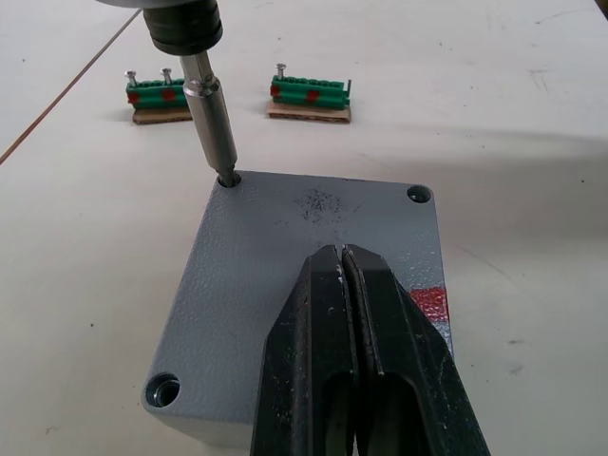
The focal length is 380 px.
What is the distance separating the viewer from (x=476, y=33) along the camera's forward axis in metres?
0.303

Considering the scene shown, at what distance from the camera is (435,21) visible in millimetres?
312

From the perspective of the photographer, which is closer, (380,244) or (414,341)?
(414,341)

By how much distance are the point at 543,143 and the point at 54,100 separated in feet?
0.996

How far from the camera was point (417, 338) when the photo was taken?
0.064 m

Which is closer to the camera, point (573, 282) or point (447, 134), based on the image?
point (573, 282)

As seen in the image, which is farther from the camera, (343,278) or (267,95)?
(267,95)

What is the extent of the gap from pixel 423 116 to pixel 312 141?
7.5 cm

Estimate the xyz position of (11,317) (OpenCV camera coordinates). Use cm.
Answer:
(-11.8, 3.6, 14.9)

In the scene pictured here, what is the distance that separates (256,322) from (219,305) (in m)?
0.011

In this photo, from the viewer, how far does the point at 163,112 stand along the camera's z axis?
0.735ft

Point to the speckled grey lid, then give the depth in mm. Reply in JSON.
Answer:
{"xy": [285, 275], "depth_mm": 105}

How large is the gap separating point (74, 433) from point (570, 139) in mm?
288

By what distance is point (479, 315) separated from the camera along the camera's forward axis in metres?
0.154

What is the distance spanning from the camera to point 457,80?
0.260 metres

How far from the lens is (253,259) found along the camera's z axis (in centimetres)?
10.8

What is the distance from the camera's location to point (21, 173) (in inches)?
7.73

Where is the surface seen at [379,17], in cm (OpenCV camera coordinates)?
(6.2, -17.5, 31.0)
